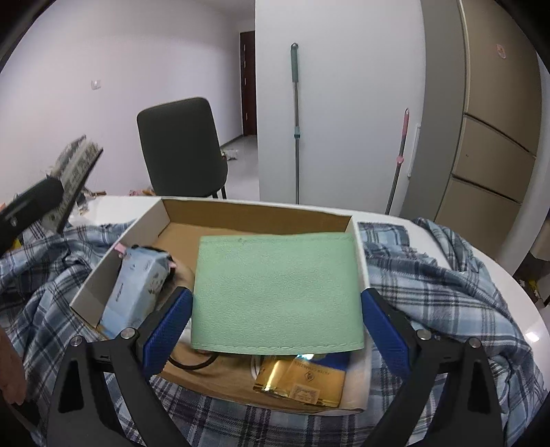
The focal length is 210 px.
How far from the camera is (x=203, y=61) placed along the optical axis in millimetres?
2089

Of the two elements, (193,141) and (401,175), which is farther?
(401,175)

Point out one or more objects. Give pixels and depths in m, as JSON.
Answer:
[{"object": "white pillar wall", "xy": [337, 86], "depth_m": 0.904}]

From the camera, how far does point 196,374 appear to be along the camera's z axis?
0.12m

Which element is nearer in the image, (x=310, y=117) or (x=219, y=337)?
(x=219, y=337)

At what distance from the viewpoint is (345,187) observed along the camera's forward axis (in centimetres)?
123.8

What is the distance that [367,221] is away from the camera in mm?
290

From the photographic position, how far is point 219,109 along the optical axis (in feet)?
9.39

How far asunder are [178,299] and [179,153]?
94.1 centimetres

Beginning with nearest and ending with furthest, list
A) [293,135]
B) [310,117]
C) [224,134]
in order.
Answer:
[310,117] → [293,135] → [224,134]

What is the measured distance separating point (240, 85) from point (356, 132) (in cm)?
331.2

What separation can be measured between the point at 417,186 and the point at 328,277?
114.6 centimetres

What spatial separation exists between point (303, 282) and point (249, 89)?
4.12 metres

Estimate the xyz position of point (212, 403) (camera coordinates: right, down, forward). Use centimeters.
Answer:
(-4.4, 12.5, 10.9)

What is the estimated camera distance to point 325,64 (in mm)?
843

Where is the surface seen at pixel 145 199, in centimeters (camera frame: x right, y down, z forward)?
(-25.0, -5.9, 35.5)

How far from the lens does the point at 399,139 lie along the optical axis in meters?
0.96

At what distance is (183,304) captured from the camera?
0.314ft
